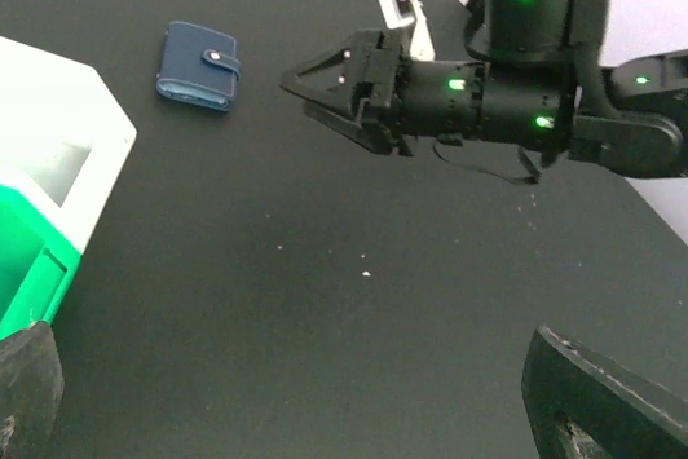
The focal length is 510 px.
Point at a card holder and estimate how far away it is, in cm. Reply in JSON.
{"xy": [201, 65], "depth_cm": 50.6}
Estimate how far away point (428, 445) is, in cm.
36.1
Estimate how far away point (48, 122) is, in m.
0.401
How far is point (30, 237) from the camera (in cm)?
30.8
